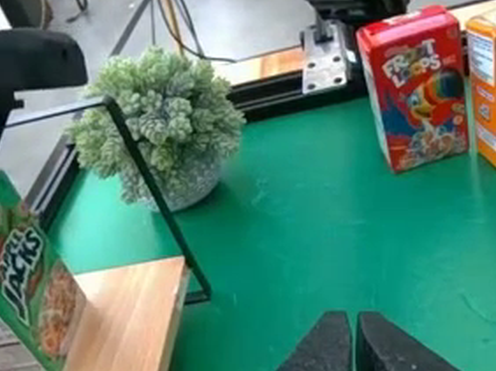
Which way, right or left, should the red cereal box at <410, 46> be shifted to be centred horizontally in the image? left
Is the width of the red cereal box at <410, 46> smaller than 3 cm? No.
